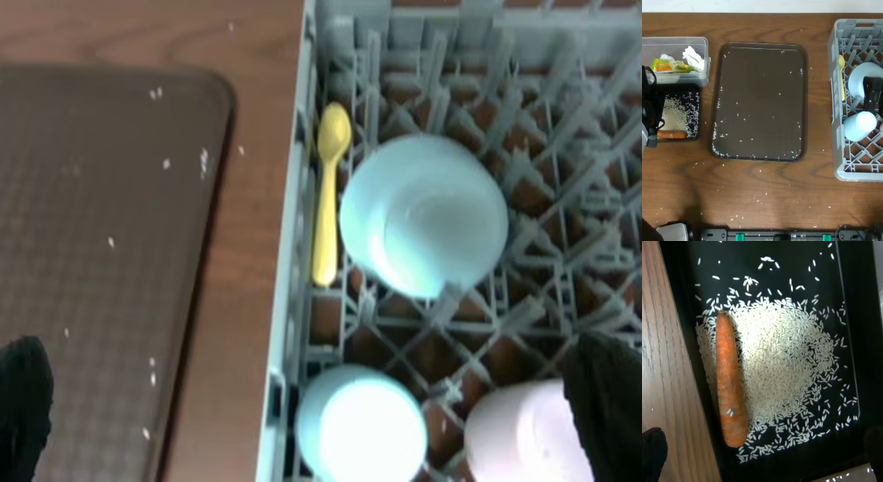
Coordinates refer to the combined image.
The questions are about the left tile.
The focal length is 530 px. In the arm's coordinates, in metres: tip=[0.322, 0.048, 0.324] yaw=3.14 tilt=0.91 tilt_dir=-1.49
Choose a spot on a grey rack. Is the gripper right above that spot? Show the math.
Grey rack: at (466, 10)
Going straight down, the gripper lands at: (340, 431)
Gap right in the image ≈ 0.116 m
Gap up in the image ≈ 0.334 m
Image right, in the arm's axes = (cos(yaw), sin(yaw)) = (cos(3.14), sin(3.14)) = (-1.000, 0.002)
Image up, in the arm's axes = (-sin(yaw), cos(yaw)) = (-0.002, -1.000)
Move = gap right · image right + gap up · image up = 0.116 · (-1.000, 0.002) + 0.334 · (-0.002, -1.000) = (-0.117, -0.334) m
New position = tip + move = (0.322, 0.048) + (-0.117, -0.334) = (0.205, -0.286) m
Length of the move = √((-0.117)² + (-0.334)²) = 0.354 m
Lined up (within 0.02 m)? 0.354 ≥ 0.02, so no
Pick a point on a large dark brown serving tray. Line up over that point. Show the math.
Large dark brown serving tray: at (28, 255)
Going straight down, the gripper lands at: (340, 431)
Gap right in the image ≈ -0.280 m
Gap up in the image ≈ 0.148 m
Image right, in the arm's axes = (cos(yaw), sin(yaw)) = (cos(3.14), sin(3.14)) = (-1.000, 0.002)
Image up, in the arm's axes = (-sin(yaw), cos(yaw)) = (-0.002, -1.000)
Move = gap right · image right + gap up · image up = -0.280 · (-1.000, 0.002) + 0.148 · (-0.002, -1.000) = (0.280, -0.149) m
New position = tip + move = (0.322, 0.048) + (0.280, -0.149) = (0.602, -0.101) m
Length of the move = √(0.280² + (-0.149)²) = 0.317 m
Lined up before the move (within 0.02 m)? 0.317 ≥ 0.02, so no
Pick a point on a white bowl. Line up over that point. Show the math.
White bowl: at (423, 215)
Going straight down, the gripper lands at: (340, 431)
Gap right in the image ≈ 0.057 m
Gap up in the image ≈ 0.130 m
Image right, in the arm's axes = (cos(yaw), sin(yaw)) = (cos(3.14), sin(3.14)) = (-1.000, 0.002)
Image up, in the arm's axes = (-sin(yaw), cos(yaw)) = (-0.002, -1.000)
Move = gap right · image right + gap up · image up = 0.057 · (-1.000, 0.002) + 0.130 · (-0.002, -1.000) = (-0.057, -0.130) m
New position = tip + move = (0.322, 0.048) + (-0.057, -0.130) = (0.265, -0.082) m
Length of the move = √((-0.057)² + (-0.130)²) = 0.142 m
Lined up before the move (within 0.02 m)? 0.142 ≥ 0.02, so no
